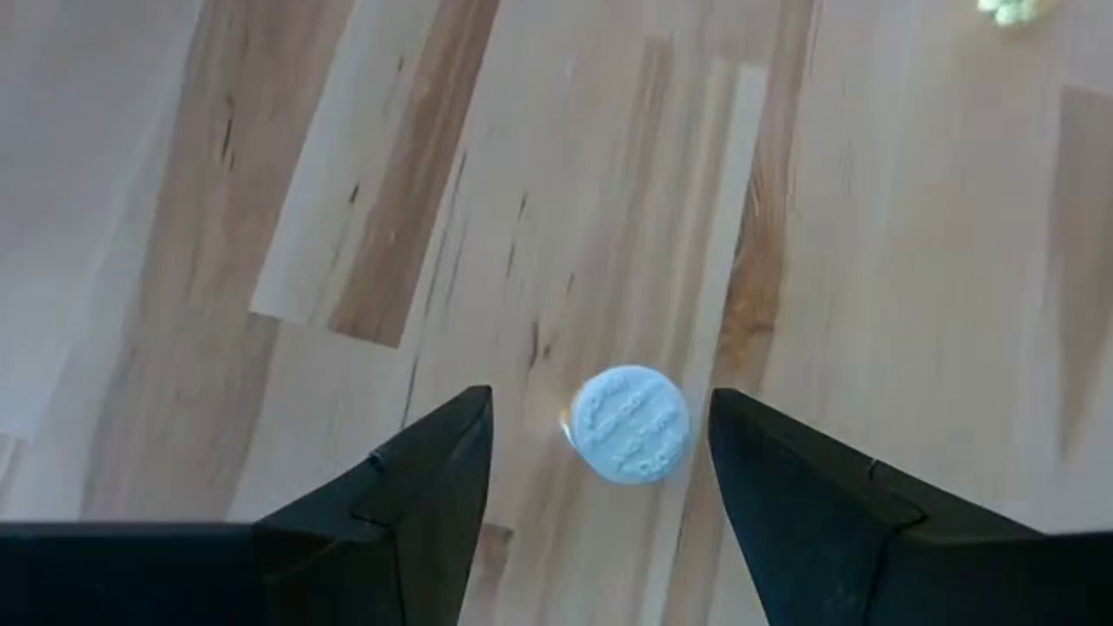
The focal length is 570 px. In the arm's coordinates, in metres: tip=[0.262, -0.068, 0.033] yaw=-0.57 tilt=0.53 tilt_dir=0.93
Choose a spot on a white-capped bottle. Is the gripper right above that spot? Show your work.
White-capped bottle: at (626, 423)
Spot straight below the gripper: (612, 416)
Offset right in the picture ~ 0.000 m
Offset up in the picture ~ -0.001 m
Picture right, in the arm's axes = (cos(yaw), sin(yaw)) = (cos(-0.57), sin(-0.57)) = (0.842, -0.540)
Picture up, in the arm's axes = (-sin(yaw), cos(yaw)) = (0.540, 0.842)
Move = offset right * picture right + offset up * picture up = 0.000 * (0.842, -0.540) + (-0.001) * (0.540, 0.842) = (-0.001, -0.001) m
Goal = tip + move = (0.262, -0.068) + (-0.001, -0.001) = (0.261, -0.069) m
Distance to move = sqrt((-0.001)**2 + (-0.001)**2) = 0.001 m
Lined up (within 0.02 m)? 0.001 < 0.02, so yes
